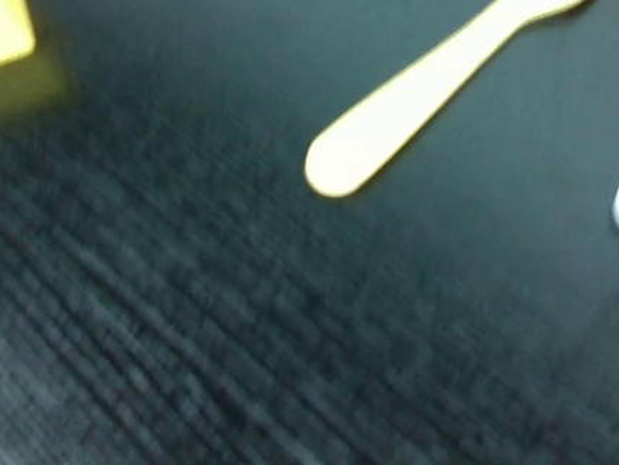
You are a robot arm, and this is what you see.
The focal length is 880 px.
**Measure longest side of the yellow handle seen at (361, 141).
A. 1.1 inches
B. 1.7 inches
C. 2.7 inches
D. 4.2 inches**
D.

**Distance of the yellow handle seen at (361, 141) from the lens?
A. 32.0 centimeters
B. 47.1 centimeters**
A.

